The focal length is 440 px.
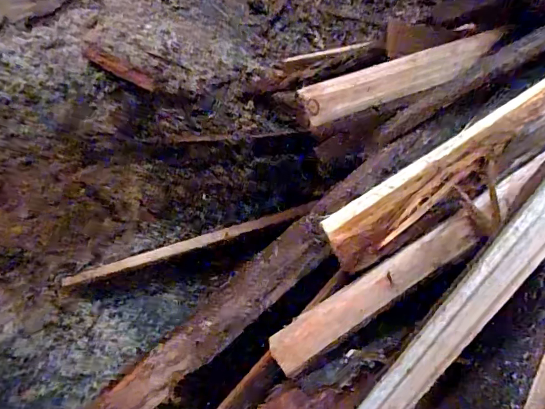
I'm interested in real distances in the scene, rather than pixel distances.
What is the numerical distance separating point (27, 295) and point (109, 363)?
8.3 centimetres

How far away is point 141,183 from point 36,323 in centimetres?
13.5

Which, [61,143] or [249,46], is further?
[249,46]

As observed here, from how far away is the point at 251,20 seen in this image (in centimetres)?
46.2

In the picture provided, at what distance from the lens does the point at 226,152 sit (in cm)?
39.7

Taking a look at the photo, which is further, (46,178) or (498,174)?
(46,178)

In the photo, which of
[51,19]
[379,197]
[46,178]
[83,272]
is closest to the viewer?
[379,197]

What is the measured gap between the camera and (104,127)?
0.40m

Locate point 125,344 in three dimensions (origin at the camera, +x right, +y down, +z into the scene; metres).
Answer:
(-0.112, 0.107, 0.343)

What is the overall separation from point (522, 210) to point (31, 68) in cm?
42.1

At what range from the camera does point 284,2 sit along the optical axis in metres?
0.47

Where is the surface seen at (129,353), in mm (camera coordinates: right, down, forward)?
(-108, 113, 342)

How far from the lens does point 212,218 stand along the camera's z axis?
0.38 meters

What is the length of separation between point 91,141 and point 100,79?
0.201ft

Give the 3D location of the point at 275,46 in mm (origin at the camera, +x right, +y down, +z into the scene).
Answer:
(3, -161, 447)

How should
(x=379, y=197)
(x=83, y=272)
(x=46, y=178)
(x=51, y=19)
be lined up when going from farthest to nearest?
1. (x=51, y=19)
2. (x=46, y=178)
3. (x=83, y=272)
4. (x=379, y=197)

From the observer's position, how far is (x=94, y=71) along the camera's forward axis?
41.9 centimetres

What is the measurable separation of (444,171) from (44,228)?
1.013 feet

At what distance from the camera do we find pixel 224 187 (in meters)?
0.39

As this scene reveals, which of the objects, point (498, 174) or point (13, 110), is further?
point (13, 110)

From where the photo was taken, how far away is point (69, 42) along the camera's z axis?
432 mm

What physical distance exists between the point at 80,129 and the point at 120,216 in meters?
0.09

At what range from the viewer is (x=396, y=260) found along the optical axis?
22.1 centimetres
